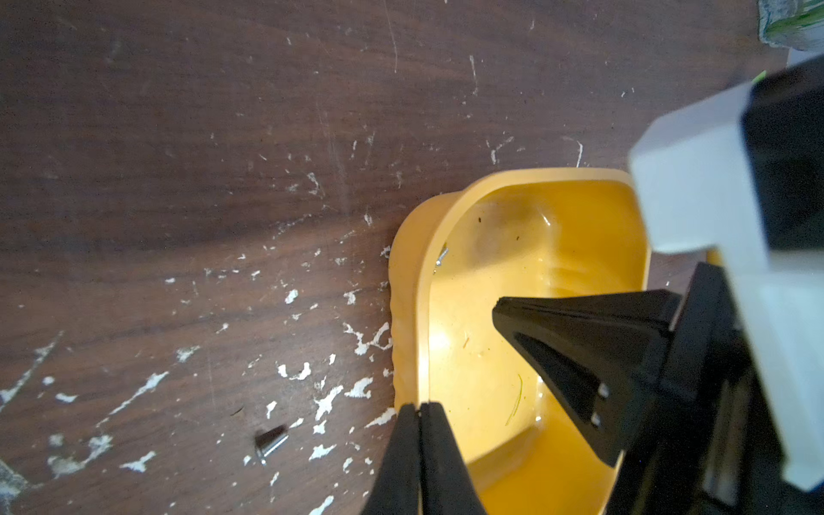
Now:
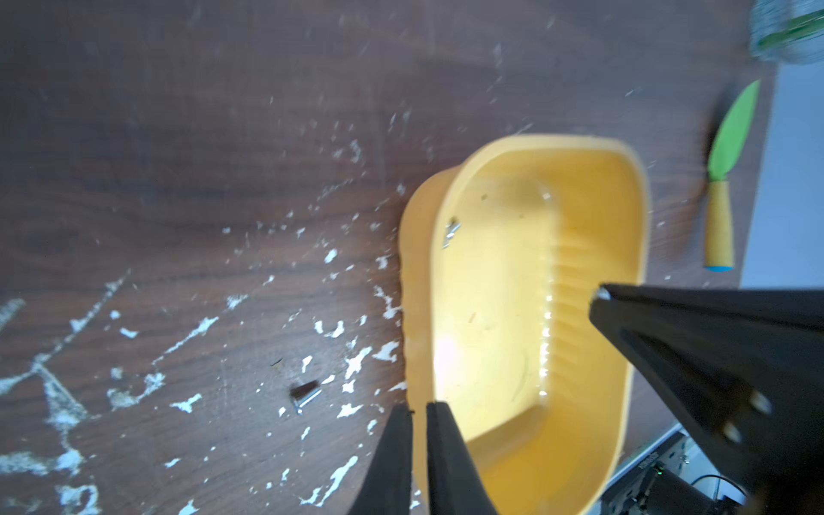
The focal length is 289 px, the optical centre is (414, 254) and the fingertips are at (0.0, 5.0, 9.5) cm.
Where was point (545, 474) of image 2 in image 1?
[539, 502]
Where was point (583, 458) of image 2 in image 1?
[578, 479]
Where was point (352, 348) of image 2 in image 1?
[321, 388]
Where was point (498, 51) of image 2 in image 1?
[473, 61]
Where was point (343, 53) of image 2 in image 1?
[292, 77]
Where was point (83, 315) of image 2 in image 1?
[12, 384]
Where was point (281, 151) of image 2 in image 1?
[227, 190]
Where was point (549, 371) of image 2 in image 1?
[544, 393]
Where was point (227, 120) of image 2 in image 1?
[162, 162]
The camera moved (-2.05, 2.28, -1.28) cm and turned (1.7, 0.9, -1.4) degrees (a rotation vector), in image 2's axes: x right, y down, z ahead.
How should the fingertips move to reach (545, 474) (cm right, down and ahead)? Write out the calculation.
Match in image 1: (539, 502)
Lens distortion: small
Without the rotation = (539, 502) rotated by (-1.7, -0.9, 1.4) degrees = (531, 519)
Parallax in y = 519 - 474 = 45 px
Pixels from centre = 519 - 254 = 265 px
Depth = (focal length × move down - pixels from centre × move ahead) / parallax = (289 × 2.28 - 265 × (-1.28)) / 45 = (658.92 - (-339.2)) / 45 = 998.12 / 45 = 22.2 cm
Right of the camera ≈ 10.0 cm
Down from the camera ≈ 15.9 cm
From the fingertips = (right, down, depth) - fingertips = (10.0, 15.9, 22.2) - (0.0, 5.0, 9.5) = (10.0, 10.9, 12.7) cm
Between the fingers? no
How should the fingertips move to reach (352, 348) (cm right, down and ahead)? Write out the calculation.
Match in image 1: (321, 388)
Lens distortion: small
Without the rotation = (321, 388) rotated by (-1.7, -0.9, 1.4) degrees = (311, 397)
Parallax in y = 397 - 348 = 49 px
Pixels from centre = 397 - 254 = 143 px
Depth = (focal length × move down - pixels from centre × move ahead) / parallax = (289 × 2.28 - 143 × (-1.28)) / 49 = (658.92 - (-183.04)) / 49 = 841.96 / 49 = 17.2 cm
Right of the camera ≈ -3.7 cm
Down from the camera ≈ 5.2 cm
From the fingertips = (right, down, depth) - fingertips = (-3.7, 5.2, 17.2) - (0.0, 5.0, 9.5) = (-3.7, 0.2, 7.7) cm
Between the fingers? no
